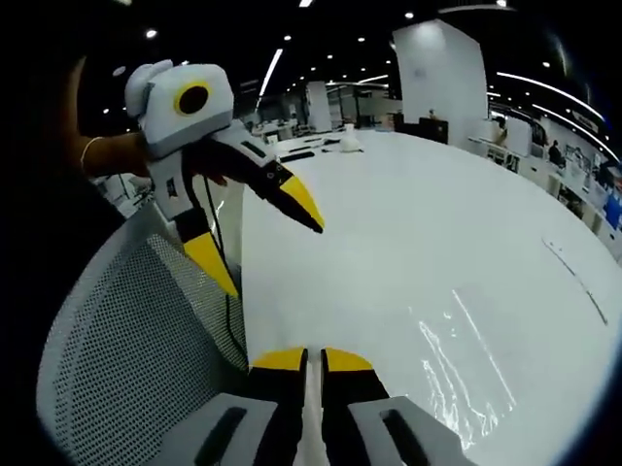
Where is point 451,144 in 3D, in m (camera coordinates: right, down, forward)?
(1.678, -1.254, 1.804)

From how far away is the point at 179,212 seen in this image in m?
0.121

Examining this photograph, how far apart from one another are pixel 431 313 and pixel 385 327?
0.192 feet

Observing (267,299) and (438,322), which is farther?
(267,299)

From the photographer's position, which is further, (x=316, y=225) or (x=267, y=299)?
(x=267, y=299)

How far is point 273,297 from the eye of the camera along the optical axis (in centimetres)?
24.3

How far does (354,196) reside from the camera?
44.0cm

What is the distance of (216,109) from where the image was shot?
119 millimetres

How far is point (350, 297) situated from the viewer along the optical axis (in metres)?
0.229

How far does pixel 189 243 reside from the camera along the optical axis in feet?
0.403

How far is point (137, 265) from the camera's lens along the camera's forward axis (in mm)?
159

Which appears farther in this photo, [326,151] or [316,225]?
[326,151]

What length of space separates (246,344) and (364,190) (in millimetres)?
406

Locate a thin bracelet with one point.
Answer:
(84, 152)

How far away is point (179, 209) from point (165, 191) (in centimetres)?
2.0

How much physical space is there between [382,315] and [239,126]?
0.234 metres

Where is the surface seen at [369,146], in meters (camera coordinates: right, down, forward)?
(0.290, -0.512, 0.907)

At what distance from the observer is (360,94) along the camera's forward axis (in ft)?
15.107
